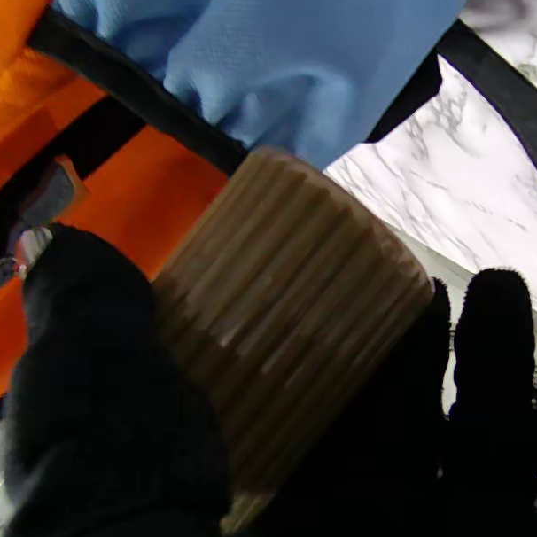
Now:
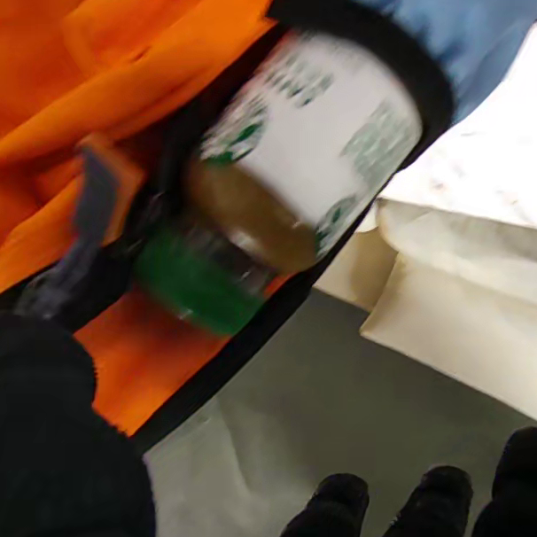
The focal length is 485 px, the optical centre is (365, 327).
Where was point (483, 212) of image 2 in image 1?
[446, 254]
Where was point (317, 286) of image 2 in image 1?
hidden
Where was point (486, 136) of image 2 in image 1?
[452, 194]
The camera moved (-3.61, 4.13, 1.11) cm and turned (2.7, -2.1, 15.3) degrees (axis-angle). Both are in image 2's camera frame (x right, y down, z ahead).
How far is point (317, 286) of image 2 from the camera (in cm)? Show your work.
In image 1: hidden, so can't triangulate
Depth ≈ 81.2 cm
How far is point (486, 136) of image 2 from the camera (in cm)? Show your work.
In image 1: (452, 194)
Lens distortion: small
Without the rotation = (452, 194) rotated by (-2.7, 2.1, -15.3) degrees = (434, 197)
Parallax in y = 197 - 136 = 61 px
Pixels from centre = 197 - 327 = -130 px
Depth = (focal length × move down - pixels from centre × move ahead) / parallax = (485 × 4.13 - (-130) × 1.11) / 61 = (2003.05 - (-144.3)) / 61 = 2147.35 / 61 = 35.2 cm
